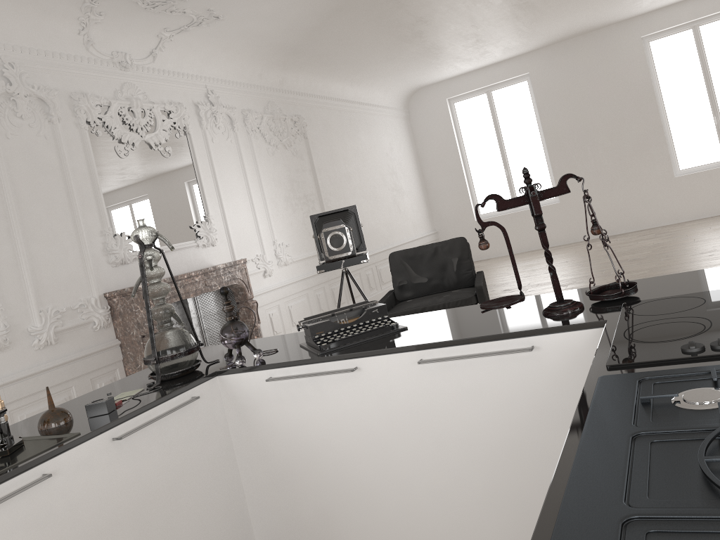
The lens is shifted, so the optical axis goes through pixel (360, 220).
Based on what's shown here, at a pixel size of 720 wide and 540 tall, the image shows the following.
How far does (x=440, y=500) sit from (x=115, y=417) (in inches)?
43.2

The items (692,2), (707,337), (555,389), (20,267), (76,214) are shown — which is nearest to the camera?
(707,337)

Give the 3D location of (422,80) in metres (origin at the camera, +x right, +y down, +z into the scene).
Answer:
(1.26, -2.79, 12.42)

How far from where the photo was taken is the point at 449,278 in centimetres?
601

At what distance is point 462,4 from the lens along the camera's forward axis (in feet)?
26.8

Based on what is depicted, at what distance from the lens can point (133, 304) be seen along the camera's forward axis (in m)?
5.44

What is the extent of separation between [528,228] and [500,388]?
11.0 m

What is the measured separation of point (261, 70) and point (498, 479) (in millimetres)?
7305

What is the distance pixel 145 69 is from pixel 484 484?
19.2ft

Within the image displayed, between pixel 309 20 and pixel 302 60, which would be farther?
pixel 302 60

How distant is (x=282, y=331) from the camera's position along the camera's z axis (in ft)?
25.5

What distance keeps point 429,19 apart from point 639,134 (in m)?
5.26

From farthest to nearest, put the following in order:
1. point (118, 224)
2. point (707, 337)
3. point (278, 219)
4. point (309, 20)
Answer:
point (278, 219) > point (309, 20) > point (118, 224) > point (707, 337)

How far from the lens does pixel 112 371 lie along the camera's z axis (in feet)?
17.9

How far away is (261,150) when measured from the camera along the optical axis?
8.23 metres

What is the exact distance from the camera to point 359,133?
1102cm

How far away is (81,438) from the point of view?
73.3 inches

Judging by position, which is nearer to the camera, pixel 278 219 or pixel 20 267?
pixel 20 267

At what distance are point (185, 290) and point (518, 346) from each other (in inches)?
176

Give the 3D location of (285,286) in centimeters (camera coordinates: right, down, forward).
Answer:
(-96, 85, 800)

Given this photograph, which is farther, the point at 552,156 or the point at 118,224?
the point at 552,156

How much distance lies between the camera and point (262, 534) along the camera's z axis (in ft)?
7.87

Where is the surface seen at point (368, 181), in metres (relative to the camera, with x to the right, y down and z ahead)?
(0.15, -0.69, 10.93)
